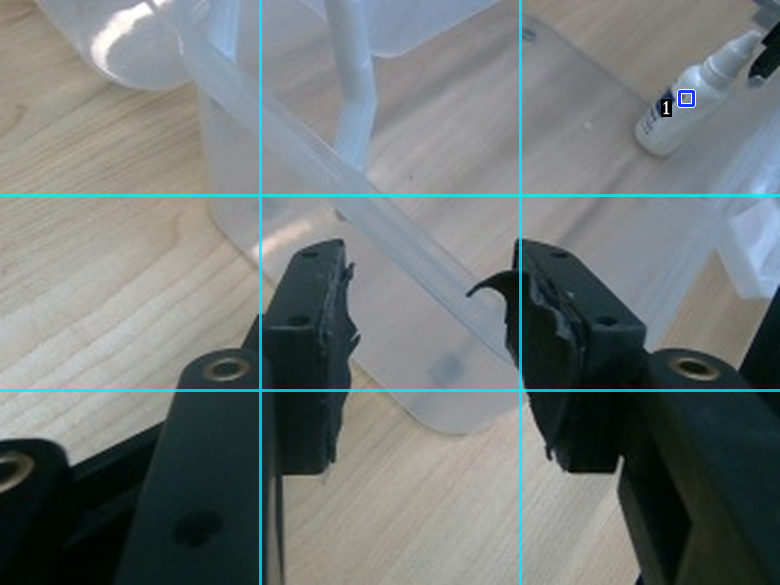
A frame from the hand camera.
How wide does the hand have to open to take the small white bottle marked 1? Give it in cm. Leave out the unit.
2.9

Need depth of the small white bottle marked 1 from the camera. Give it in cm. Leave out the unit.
31.8

